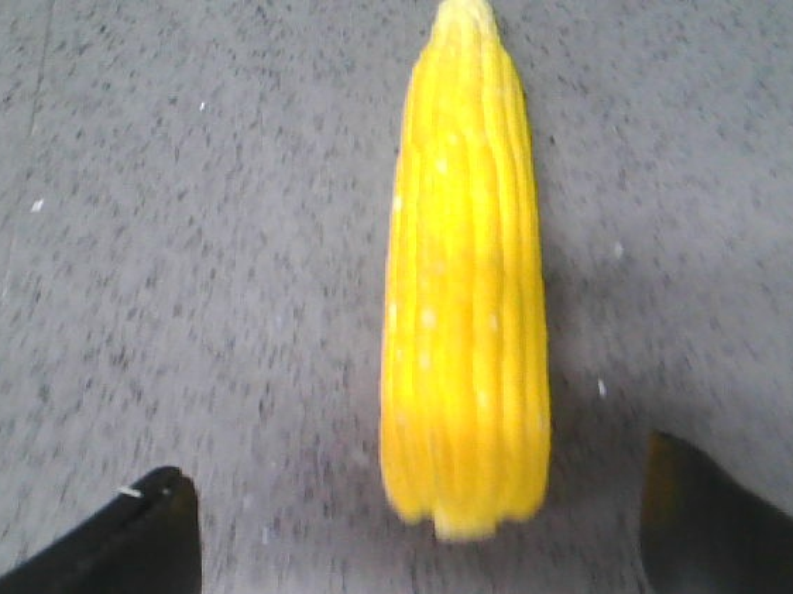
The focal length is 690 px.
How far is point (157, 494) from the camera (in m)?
0.101
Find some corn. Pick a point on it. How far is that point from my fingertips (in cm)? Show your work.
Where the fingertips would meet: at (429, 512), depth ~ 11.7 cm
Corn: at (464, 342), depth ~ 19.8 cm
Ahead = object depth - fingertip depth = 19.8 - 11.7 = 8.1 cm
Right of the fingertips ~ 1.2 cm
Down from the fingertips ~ -2.6 cm
Total distance = sqrt(ahead**2 + right**2 + down**2) = sqrt(8.1**2 + 1.2**2 + (-2.6)**2) = 8.6 cm
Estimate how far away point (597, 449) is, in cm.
23.8
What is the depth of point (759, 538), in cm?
8.5
